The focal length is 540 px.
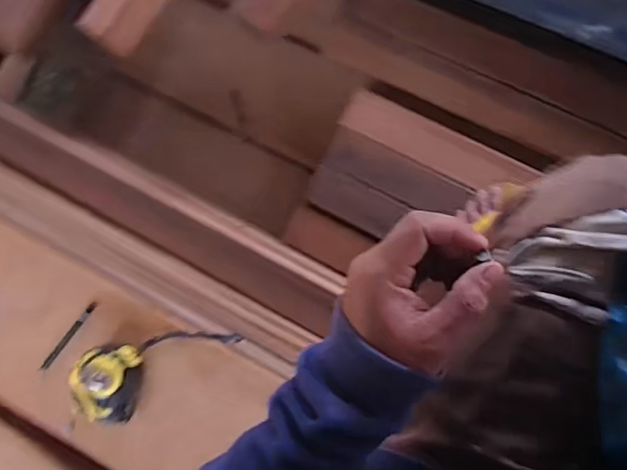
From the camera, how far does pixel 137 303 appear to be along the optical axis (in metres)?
0.67

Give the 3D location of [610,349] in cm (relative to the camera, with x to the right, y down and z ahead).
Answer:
(18.3, 7.0, 31.2)

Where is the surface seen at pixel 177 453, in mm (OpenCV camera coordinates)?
(-153, 254, 641)

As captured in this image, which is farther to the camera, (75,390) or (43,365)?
(43,365)

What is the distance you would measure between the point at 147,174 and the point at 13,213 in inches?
11.18

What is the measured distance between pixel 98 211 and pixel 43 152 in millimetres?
136

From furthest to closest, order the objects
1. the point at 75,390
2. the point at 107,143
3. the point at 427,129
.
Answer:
the point at 107,143 > the point at 427,129 > the point at 75,390

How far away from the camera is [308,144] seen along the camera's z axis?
112.4 centimetres

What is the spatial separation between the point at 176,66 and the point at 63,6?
0.19m

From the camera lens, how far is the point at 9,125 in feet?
2.99

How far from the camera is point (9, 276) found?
72.2 cm

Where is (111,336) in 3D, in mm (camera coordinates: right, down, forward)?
(-240, 125, 688)

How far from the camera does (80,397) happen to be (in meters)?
0.63

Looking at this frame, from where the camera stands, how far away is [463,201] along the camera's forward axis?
0.82m

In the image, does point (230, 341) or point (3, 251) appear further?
point (3, 251)

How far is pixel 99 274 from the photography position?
683 millimetres

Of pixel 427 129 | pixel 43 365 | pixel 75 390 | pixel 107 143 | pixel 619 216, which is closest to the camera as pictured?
pixel 619 216

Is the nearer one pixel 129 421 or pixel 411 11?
pixel 129 421

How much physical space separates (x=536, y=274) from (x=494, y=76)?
0.64 m

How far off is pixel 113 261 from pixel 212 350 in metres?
0.18

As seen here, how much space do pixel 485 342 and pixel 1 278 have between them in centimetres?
61.5

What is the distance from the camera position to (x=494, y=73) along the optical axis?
906 mm

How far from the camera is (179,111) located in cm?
107.1
